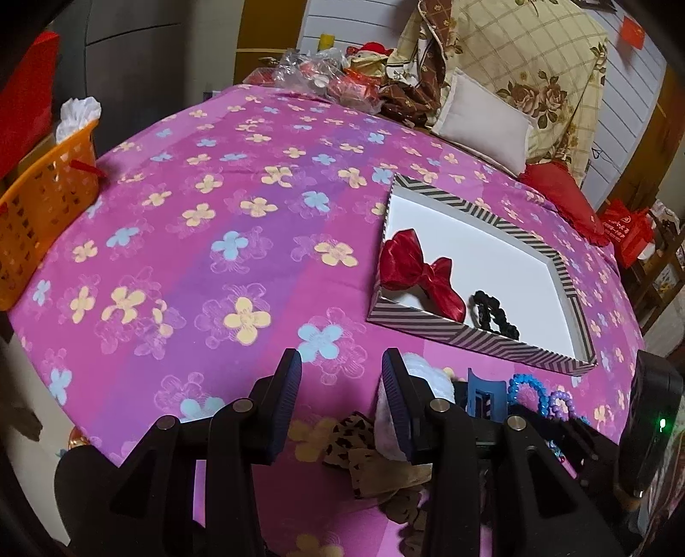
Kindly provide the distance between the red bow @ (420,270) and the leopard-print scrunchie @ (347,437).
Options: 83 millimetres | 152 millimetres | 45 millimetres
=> 152 millimetres
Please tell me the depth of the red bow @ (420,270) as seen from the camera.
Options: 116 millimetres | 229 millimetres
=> 229 millimetres
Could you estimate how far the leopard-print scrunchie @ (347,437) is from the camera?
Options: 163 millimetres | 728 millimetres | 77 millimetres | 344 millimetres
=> 163 millimetres
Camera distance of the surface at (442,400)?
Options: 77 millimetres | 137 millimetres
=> 77 millimetres
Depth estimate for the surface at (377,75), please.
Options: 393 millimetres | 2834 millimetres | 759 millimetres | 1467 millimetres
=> 759 millimetres
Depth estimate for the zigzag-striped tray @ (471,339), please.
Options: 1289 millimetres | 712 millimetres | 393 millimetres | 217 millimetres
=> 217 millimetres
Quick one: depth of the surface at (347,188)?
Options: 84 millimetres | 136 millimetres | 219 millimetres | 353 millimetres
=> 353 millimetres
